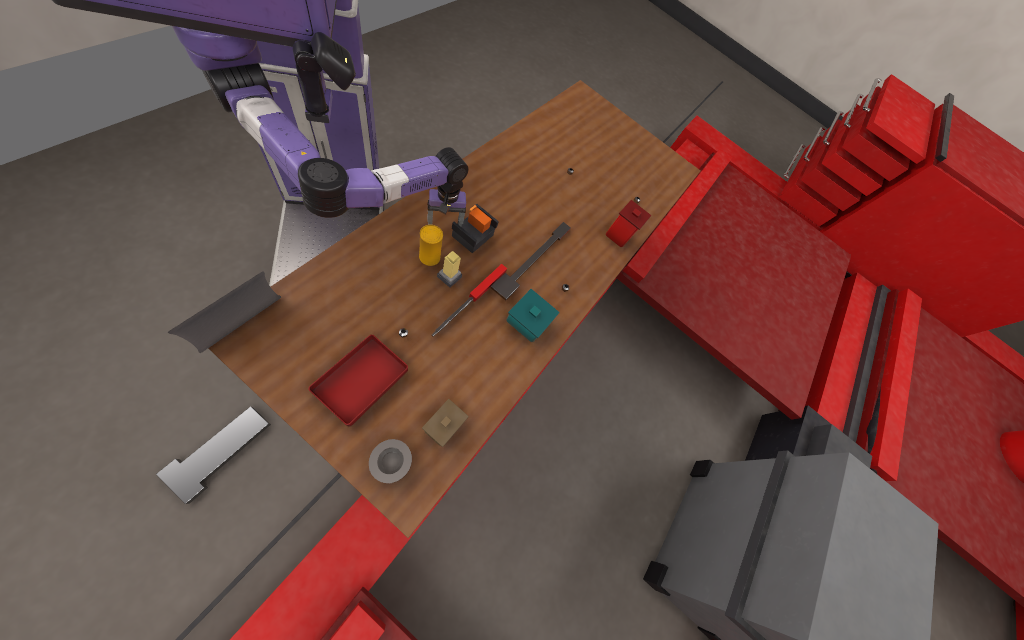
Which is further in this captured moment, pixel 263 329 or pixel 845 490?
pixel 845 490

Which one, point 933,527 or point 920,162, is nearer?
point 933,527

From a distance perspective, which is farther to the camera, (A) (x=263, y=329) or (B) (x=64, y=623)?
(B) (x=64, y=623)

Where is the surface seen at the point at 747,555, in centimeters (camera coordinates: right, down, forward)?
(92.7, 92.7, 144.0)

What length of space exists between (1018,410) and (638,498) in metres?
2.854

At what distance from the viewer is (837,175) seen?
8.790ft

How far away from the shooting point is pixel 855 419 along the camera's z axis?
2.204m

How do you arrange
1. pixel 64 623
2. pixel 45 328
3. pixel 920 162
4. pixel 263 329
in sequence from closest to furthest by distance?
1. pixel 263 329
2. pixel 64 623
3. pixel 45 328
4. pixel 920 162

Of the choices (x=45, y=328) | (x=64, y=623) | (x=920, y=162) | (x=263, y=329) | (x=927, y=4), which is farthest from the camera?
(x=927, y=4)

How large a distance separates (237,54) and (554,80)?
3202 millimetres

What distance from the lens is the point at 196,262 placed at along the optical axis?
6.363 feet

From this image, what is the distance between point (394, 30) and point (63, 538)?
379.0cm

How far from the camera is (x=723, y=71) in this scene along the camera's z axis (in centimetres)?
425.2

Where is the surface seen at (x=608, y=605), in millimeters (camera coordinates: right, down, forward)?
(463, 1369, 1753)

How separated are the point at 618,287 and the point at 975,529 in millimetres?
2339

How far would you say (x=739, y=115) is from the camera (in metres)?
3.931

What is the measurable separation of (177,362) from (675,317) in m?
2.570

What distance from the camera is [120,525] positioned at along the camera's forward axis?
1.455m

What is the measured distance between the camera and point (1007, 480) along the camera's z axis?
2.220m

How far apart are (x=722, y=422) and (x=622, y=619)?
1262mm

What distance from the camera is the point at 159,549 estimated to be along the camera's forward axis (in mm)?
1454

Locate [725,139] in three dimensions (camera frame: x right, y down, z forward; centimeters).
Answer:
(179.9, -152.1, 308.1)

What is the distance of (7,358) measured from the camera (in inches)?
62.35
